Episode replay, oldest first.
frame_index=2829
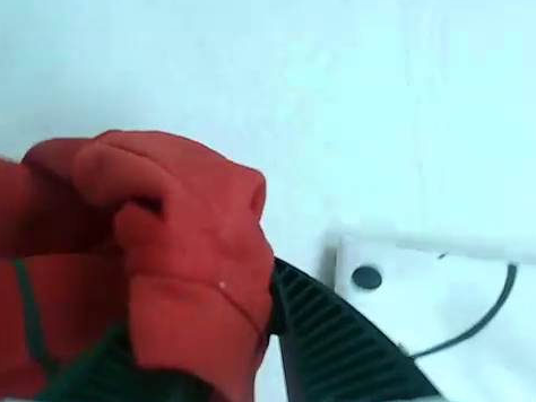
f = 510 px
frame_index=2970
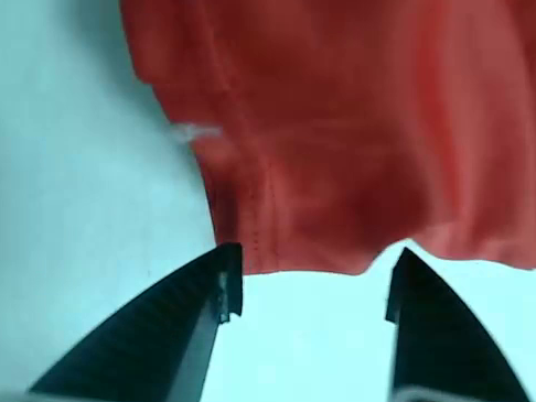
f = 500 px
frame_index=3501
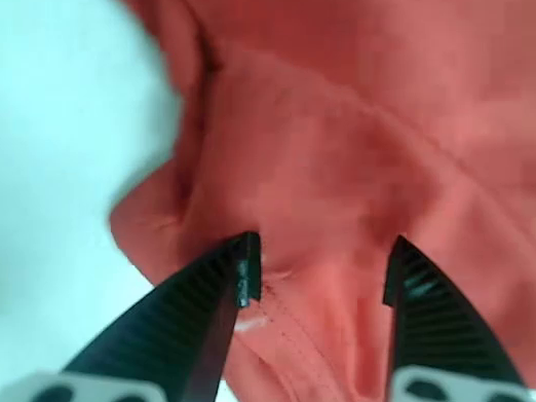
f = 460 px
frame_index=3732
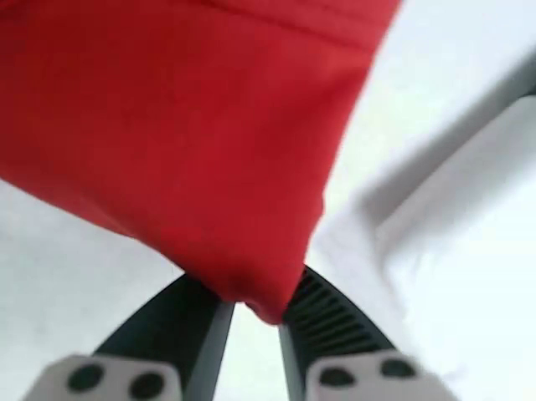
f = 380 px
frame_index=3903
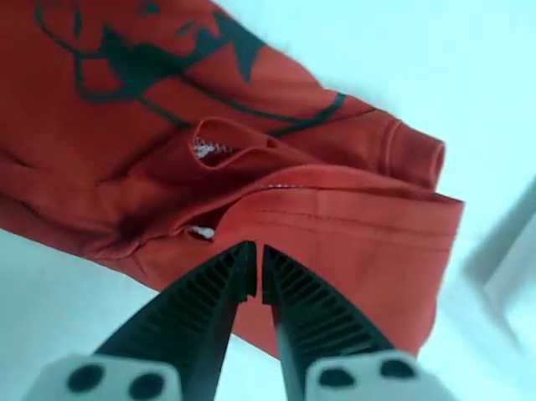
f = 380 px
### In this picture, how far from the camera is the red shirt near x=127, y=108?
The depth is 15.6cm.

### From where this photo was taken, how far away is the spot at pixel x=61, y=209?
15.5cm, roughly.

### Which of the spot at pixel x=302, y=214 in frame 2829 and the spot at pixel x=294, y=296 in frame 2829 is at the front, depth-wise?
The spot at pixel x=294, y=296 in frame 2829 is in front.

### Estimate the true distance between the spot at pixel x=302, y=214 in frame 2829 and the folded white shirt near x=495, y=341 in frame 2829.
About 8.4cm, straight-line.

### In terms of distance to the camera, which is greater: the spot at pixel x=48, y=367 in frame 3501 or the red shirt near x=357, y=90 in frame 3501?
The more distant is the spot at pixel x=48, y=367 in frame 3501.

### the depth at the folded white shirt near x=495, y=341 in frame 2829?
Its depth is about 18.0cm.

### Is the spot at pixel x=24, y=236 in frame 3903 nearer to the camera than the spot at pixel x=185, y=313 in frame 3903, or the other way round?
Going with the spot at pixel x=185, y=313 in frame 3903.

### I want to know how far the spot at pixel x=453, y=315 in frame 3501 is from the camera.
The depth is 9.6cm.

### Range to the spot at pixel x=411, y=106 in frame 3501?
Depth: 14.0cm.

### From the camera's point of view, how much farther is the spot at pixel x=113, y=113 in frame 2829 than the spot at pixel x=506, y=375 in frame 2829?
The gap is 3.6cm.

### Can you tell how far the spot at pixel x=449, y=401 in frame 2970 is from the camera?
7.8cm or so.

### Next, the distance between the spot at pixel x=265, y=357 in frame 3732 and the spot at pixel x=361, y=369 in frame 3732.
Somewhere around 8.7cm.

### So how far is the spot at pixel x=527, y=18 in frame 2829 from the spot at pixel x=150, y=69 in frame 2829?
roughly 16.4cm

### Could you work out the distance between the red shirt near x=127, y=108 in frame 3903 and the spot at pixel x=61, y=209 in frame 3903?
About 4.9cm.

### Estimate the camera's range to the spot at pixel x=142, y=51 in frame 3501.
Looks like 13.3cm.

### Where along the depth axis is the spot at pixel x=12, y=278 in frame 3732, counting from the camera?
Close to 12.6cm.

